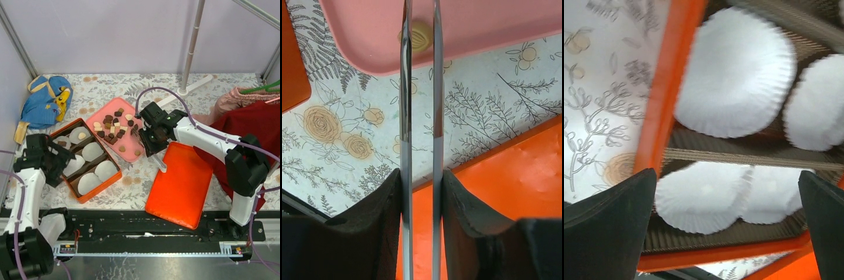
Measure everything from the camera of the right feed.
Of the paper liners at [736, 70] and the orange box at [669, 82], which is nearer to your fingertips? orange box
